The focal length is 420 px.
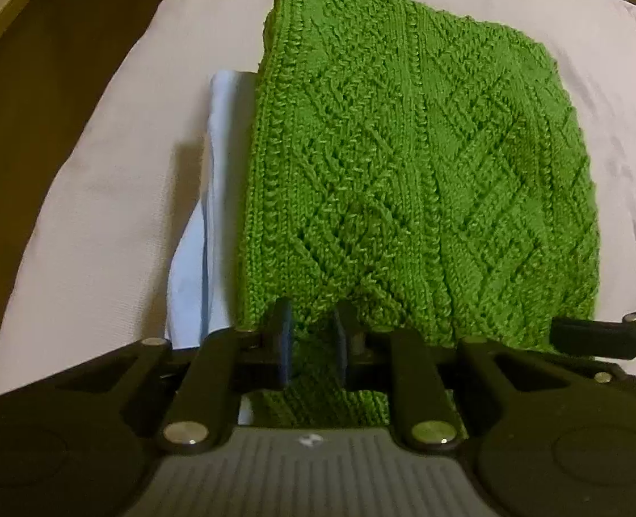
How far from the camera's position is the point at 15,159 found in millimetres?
1035

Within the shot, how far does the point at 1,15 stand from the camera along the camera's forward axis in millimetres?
1129

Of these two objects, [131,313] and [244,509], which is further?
[131,313]

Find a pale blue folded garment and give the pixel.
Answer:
(211,211)

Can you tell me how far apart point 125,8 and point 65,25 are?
0.864ft

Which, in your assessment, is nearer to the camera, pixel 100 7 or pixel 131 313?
pixel 131 313

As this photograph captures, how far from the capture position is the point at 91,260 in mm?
246

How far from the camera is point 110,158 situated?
0.28 metres

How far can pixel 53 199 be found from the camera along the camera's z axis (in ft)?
0.84

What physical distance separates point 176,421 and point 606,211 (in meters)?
0.52

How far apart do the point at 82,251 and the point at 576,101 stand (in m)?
0.60

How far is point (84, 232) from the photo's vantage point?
25.1cm

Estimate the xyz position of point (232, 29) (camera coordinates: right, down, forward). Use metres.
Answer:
(-0.083, -0.217, 0.358)

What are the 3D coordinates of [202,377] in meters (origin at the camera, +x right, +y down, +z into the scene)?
(-0.023, 0.025, 0.082)

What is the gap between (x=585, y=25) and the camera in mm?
668

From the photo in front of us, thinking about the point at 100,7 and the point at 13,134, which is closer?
the point at 13,134

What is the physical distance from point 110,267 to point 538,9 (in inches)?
31.35

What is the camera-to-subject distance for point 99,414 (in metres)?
0.06
